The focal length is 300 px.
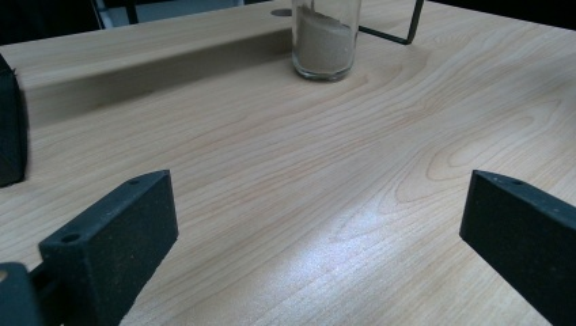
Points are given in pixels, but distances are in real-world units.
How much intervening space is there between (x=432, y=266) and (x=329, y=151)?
83 millimetres

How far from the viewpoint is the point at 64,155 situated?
174mm

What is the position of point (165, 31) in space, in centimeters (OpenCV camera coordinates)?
(-14.8, -15.9, 35.3)

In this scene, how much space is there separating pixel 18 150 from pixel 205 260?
0.460 ft

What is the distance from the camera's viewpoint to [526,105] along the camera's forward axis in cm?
21.9

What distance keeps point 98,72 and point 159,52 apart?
0.063 m

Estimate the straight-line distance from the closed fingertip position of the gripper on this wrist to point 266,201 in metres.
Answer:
0.040

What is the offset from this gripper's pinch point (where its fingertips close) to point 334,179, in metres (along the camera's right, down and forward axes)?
(0.015, 0.001, 0.045)

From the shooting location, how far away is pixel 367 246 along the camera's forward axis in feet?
0.416

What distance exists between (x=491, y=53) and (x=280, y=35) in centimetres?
22.3

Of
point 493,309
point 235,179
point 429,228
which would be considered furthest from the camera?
point 235,179

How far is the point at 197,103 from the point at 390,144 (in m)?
0.140

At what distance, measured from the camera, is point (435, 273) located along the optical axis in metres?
0.117

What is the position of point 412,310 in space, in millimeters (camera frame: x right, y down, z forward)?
(45, 53, 106)

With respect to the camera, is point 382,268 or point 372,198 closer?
point 382,268

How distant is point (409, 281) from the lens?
11.4 centimetres

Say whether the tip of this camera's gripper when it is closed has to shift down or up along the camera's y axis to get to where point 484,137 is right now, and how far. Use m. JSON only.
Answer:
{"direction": "up", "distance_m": 0.024}

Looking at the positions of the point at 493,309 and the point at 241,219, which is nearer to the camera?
the point at 493,309

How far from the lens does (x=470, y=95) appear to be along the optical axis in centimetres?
23.1

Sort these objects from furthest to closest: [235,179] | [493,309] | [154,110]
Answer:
[154,110] → [235,179] → [493,309]

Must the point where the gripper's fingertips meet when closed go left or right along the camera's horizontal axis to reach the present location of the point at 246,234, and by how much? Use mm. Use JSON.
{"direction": "left", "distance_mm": 28}

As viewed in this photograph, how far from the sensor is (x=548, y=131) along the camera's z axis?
7.64 inches

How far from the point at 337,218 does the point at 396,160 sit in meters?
0.057

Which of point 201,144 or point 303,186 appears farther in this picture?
point 201,144

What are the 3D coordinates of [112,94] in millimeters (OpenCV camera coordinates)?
(-140, -55, 233)

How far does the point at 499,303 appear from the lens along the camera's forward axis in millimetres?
108

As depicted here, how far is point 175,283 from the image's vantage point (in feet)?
0.373
